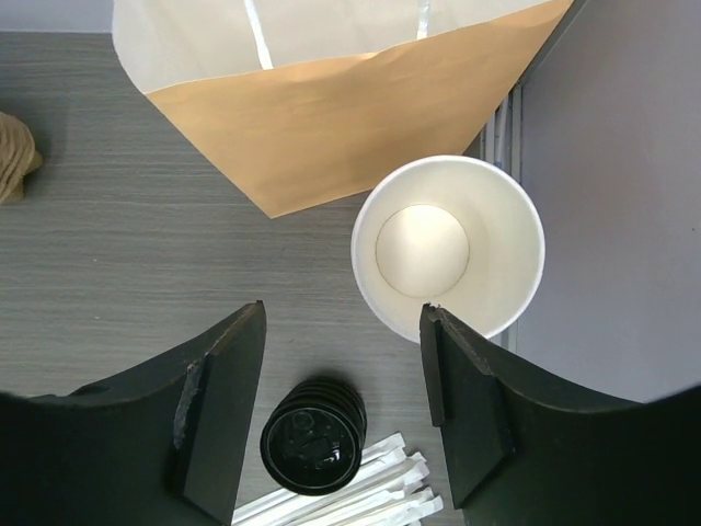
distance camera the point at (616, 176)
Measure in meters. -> 0.290 metres.
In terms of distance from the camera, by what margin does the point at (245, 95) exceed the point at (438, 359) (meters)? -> 0.095 metres behind.
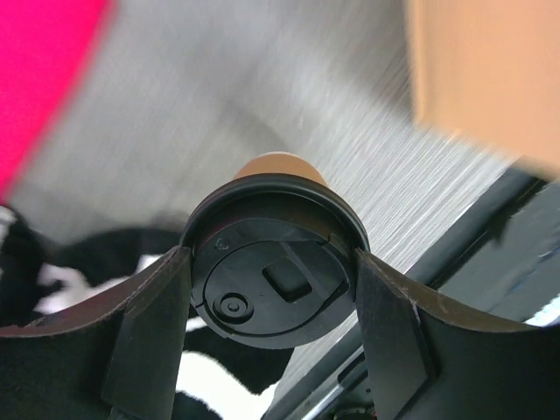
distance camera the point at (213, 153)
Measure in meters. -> 0.299 metres.
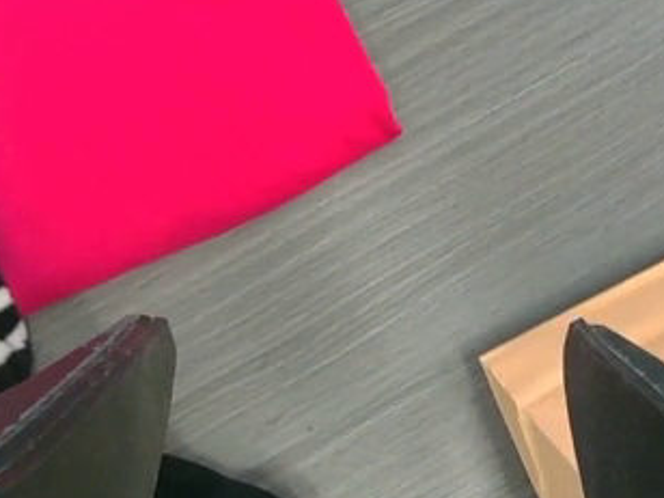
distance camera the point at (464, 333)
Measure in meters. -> 0.412 metres.
